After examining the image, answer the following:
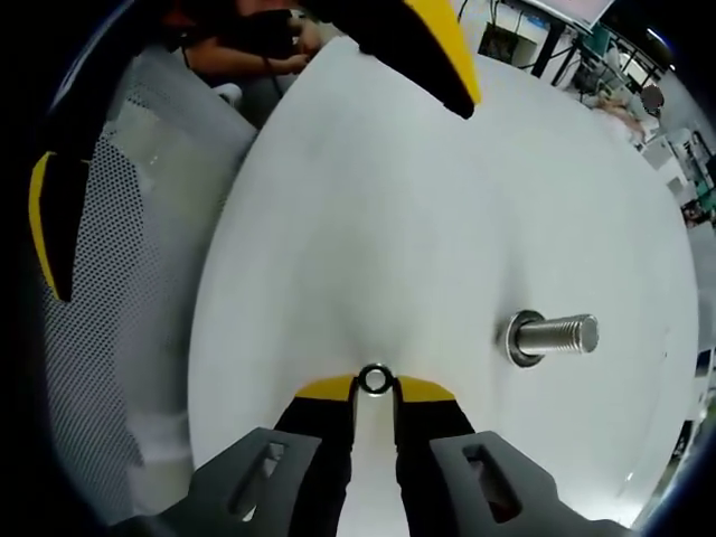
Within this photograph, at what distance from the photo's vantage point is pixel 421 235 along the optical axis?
0.149 metres

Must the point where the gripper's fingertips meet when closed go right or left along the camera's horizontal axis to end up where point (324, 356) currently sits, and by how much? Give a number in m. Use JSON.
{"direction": "left", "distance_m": 0.029}

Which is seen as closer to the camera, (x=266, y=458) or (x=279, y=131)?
(x=266, y=458)

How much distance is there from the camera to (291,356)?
13.1 centimetres

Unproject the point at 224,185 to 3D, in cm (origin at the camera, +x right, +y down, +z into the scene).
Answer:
(-12.3, -7.7, 16.8)

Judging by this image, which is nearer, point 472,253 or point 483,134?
point 472,253

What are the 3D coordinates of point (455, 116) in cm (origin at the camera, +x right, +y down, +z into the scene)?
(8.6, -15.2, 18.2)

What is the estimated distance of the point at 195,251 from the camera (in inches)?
6.01

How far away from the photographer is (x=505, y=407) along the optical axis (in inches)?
4.68

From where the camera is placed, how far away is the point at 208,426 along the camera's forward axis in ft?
0.383

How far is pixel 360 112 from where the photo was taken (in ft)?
0.599

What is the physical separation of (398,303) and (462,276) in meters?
0.045

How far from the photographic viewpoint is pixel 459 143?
0.171 meters

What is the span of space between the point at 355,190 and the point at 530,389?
18.8cm

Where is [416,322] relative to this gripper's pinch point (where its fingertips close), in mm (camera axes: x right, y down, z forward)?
(25, -33, 10)

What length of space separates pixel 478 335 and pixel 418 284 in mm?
50

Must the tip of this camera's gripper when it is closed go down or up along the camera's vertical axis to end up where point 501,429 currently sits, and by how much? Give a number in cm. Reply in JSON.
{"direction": "down", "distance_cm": 4.2}

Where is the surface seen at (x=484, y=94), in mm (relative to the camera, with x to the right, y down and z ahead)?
(141, -216, 198)

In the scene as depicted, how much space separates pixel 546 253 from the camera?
0.477 feet

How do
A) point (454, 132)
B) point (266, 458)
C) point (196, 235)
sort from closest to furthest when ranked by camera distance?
point (266, 458)
point (196, 235)
point (454, 132)

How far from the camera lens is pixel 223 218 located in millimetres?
157

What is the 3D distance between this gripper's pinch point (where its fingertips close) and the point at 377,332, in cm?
2.9

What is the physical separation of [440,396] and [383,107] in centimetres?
23.0

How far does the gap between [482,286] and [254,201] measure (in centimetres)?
17.2

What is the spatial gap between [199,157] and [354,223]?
0.142 m

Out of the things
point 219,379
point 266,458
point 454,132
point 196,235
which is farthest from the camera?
point 454,132

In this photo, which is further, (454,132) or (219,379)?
(454,132)
